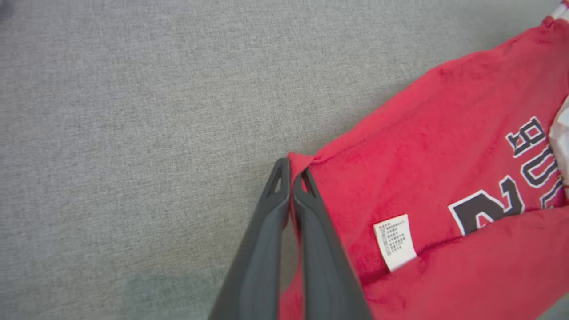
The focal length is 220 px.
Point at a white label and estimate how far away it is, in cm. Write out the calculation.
Position in the image: (392, 229)
Edges: (389, 219), (403, 264)
Size in pixels = √((403 - 389)² + (264 - 219)²) = 47 px
Physical size ≈ 3.2 cm
Depth = focal length · physical size / size in pixels = 220 · 3.2 / 47 = 15.0 cm
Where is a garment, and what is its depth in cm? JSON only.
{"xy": [443, 161], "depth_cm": 17.1}
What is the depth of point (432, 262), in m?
0.149
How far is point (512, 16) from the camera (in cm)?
24.2
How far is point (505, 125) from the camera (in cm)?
19.0
